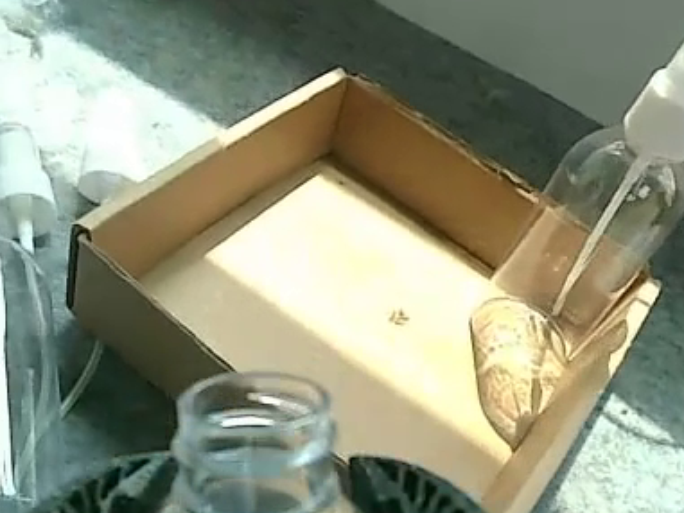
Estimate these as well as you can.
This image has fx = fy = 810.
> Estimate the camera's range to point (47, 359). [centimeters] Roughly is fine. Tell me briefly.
Point (47, 359) lies at roughly 25 centimeters from the camera.
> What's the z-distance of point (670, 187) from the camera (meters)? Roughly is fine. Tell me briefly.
Point (670, 187) is at a depth of 0.25 meters.
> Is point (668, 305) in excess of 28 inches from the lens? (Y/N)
N
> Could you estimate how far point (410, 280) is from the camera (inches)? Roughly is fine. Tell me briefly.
In this image, the depth of point (410, 280) is roughly 13 inches.
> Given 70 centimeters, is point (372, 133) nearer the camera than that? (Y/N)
Y
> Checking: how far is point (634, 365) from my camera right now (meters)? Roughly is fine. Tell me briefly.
Point (634, 365) lies at roughly 0.33 meters from the camera.
